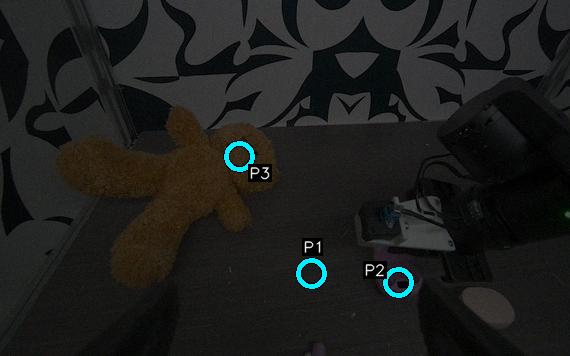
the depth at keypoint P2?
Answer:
about 334 mm
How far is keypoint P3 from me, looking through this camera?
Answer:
about 423 mm
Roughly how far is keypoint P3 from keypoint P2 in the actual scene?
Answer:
about 291 mm
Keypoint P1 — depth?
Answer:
about 375 mm
